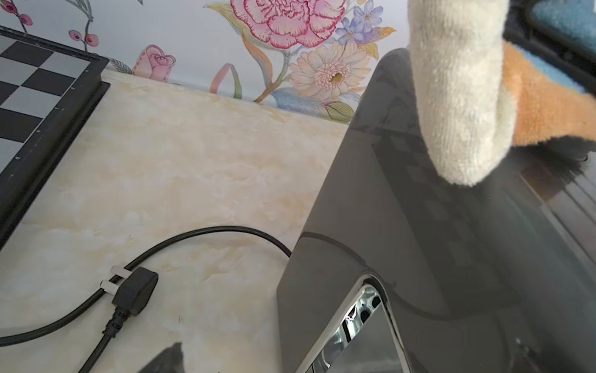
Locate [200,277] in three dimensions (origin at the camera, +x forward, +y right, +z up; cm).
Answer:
(35.0, -9.3, -8.4)

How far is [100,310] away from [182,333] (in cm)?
6.7

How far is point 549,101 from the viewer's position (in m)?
0.096

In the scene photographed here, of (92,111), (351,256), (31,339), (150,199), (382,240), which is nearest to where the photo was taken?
(382,240)

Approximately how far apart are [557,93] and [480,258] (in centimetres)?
5.7

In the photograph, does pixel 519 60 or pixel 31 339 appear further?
pixel 31 339

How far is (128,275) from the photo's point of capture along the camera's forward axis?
31.3 centimetres

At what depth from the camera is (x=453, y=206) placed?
0.389 feet

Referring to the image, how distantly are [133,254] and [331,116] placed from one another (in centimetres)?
40.6

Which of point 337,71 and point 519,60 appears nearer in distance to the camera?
point 519,60

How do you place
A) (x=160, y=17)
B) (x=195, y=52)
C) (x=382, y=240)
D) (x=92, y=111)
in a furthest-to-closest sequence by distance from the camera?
(x=195, y=52) > (x=160, y=17) > (x=92, y=111) > (x=382, y=240)

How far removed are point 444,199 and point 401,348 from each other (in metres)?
0.066

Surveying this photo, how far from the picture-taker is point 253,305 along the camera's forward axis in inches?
13.63

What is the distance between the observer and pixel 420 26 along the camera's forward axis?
0.091 meters

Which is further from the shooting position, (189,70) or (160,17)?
(189,70)

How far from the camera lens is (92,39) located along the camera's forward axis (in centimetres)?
49.6

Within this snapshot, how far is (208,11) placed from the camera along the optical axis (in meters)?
0.480

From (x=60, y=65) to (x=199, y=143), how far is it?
0.537 ft

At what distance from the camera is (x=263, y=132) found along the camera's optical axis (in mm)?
519

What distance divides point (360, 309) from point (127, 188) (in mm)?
304

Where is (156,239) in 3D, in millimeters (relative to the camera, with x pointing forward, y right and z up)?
(363, -138, -50)

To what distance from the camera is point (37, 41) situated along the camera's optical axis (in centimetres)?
43.3

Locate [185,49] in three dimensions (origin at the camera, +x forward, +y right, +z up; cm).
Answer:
(51.7, -16.0, 18.9)
